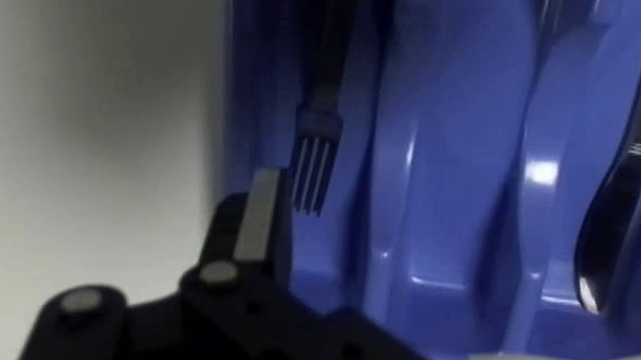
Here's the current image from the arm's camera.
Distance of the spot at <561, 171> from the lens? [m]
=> 0.345 m.
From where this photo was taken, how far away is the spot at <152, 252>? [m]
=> 0.411 m.
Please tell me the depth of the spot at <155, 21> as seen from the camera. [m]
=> 0.334 m.
